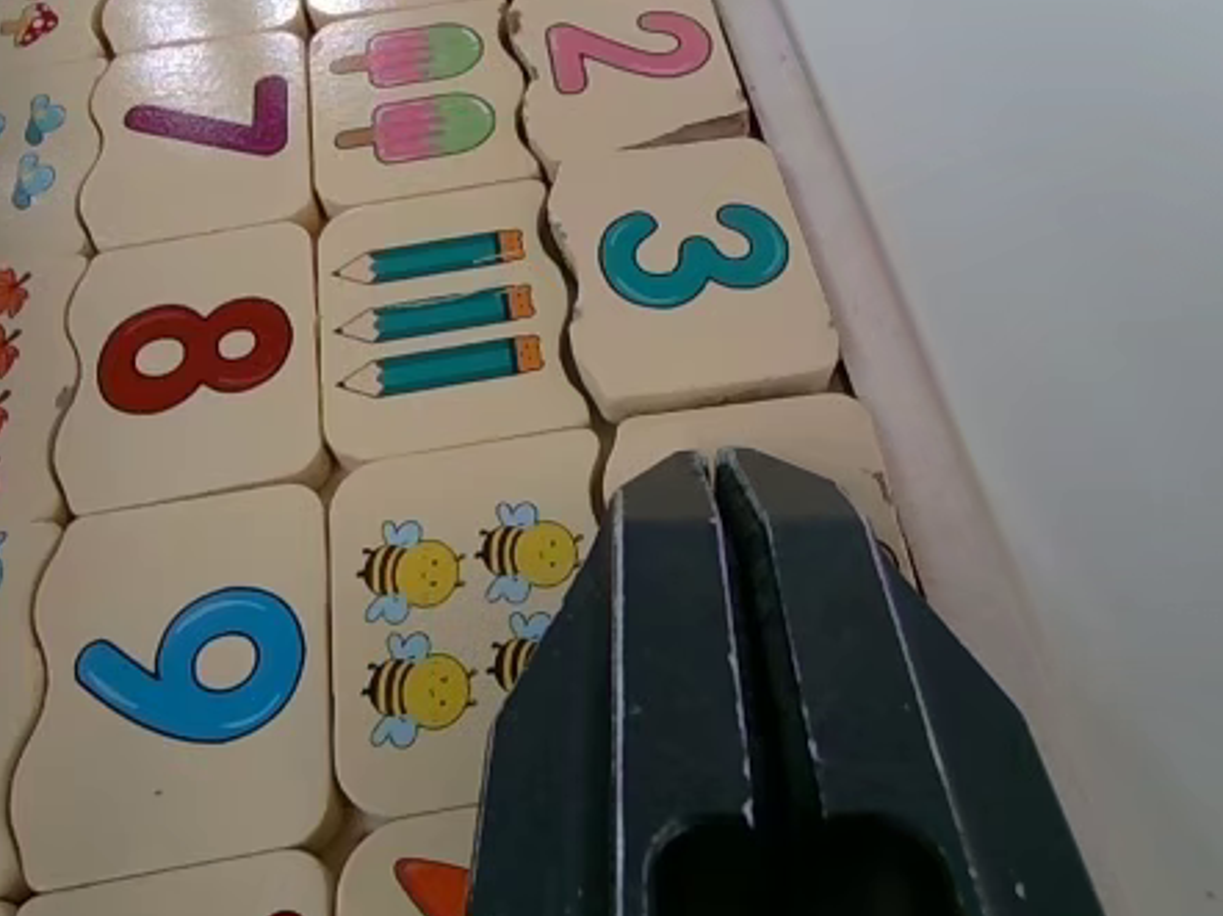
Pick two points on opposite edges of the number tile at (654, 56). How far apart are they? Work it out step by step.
True size ~ 2.6 cm
Edge pixels: (532, 78), (726, 44)
Size in the image = sqrt((726 - 532)**2 + (78 - 44)**2) = 197 px
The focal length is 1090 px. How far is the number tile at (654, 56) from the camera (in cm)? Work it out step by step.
Depth = focal length * true size / size in the image = 1090 * 2.6 / 197 = 14.4 cm
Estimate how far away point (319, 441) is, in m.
0.112
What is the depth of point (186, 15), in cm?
15.2
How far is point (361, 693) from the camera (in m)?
0.098
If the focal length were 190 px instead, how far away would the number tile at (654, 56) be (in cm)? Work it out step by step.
Depth = focal length * true size / size in the image = 190 * 2.6 / 197 = 2.5 cm
